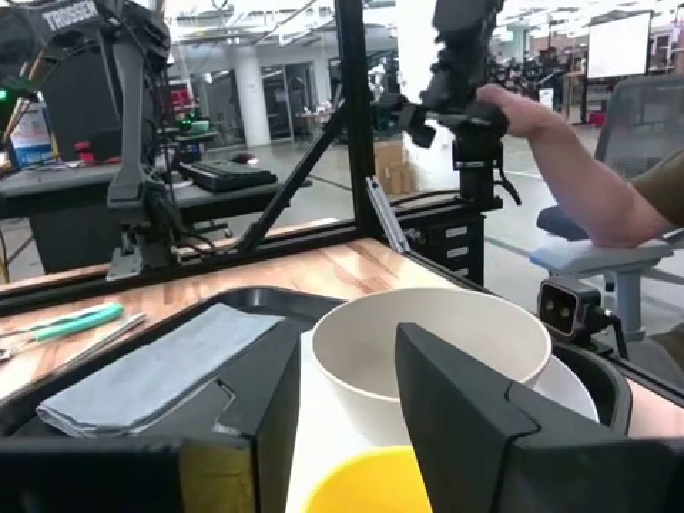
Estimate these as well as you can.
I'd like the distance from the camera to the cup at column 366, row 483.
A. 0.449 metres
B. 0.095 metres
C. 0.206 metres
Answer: C. 0.206 metres
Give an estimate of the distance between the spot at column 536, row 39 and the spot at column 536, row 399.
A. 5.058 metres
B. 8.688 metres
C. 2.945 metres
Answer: A. 5.058 metres
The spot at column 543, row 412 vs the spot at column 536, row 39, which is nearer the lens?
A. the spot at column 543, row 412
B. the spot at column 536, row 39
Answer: A. the spot at column 543, row 412
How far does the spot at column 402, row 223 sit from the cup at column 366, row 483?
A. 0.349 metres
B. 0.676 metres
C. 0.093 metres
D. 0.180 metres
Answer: B. 0.676 metres
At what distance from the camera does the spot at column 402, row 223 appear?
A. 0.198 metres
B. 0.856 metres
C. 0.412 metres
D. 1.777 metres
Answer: B. 0.856 metres
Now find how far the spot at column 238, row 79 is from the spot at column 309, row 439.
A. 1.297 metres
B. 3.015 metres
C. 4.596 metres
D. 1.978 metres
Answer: C. 4.596 metres
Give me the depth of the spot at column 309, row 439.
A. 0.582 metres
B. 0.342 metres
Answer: B. 0.342 metres
